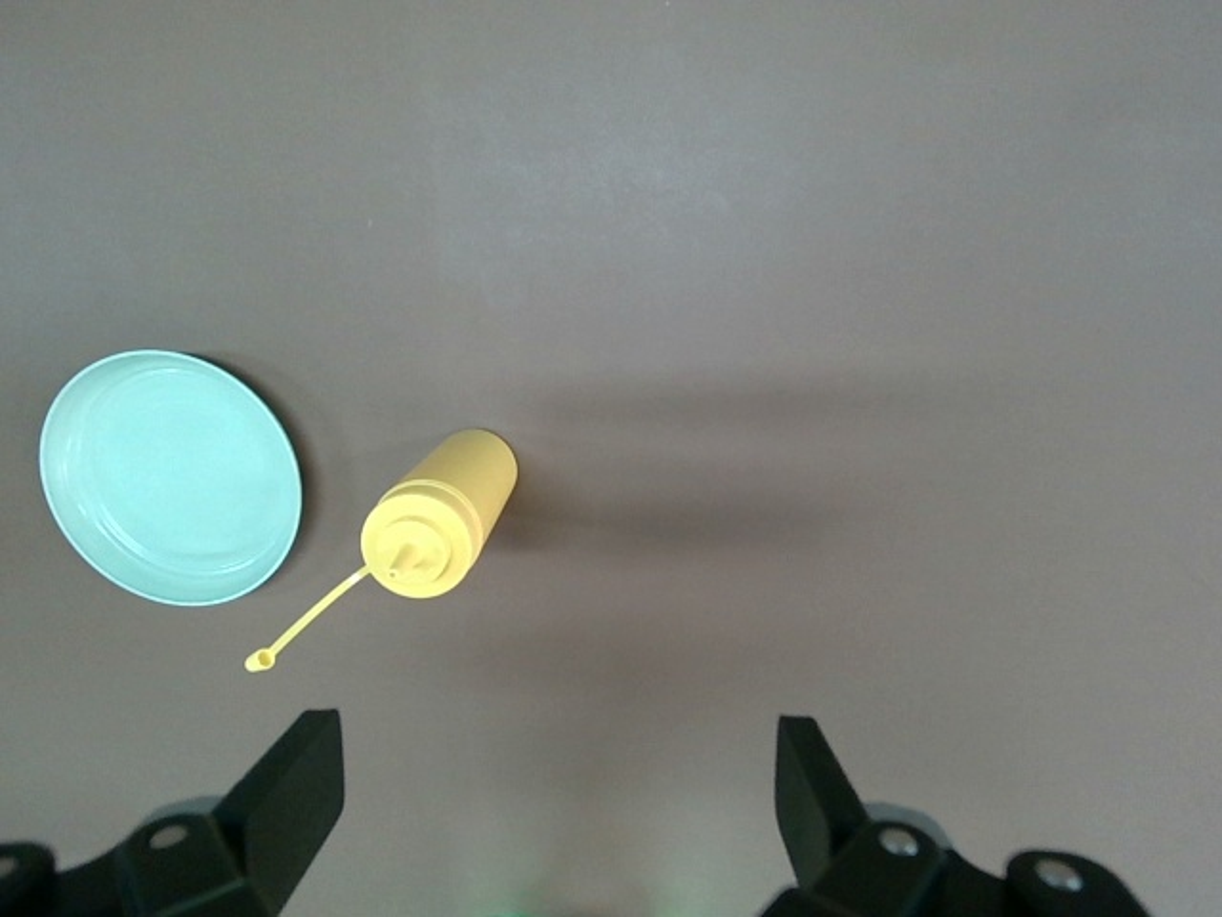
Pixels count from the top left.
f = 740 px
<question>The yellow squeeze bottle at (426, 533) would end up on which side, left or right, if the picture were turned through 180°?
[a] left
[b] right</question>
<answer>b</answer>
<question>If this photo were cropped to just its right half, would most of the mint-green plate at (172, 478) survive the crop?
[a] no
[b] yes</question>
<answer>a</answer>
<question>Mirror this picture across its vertical midline: is the mint-green plate at (172, 478) now left or right of centre?
[a] right
[b] left</question>
<answer>a</answer>
<question>To centre the yellow squeeze bottle at (426, 533) in the photo, should the camera be panned left or right?
[a] right
[b] left</question>
<answer>b</answer>
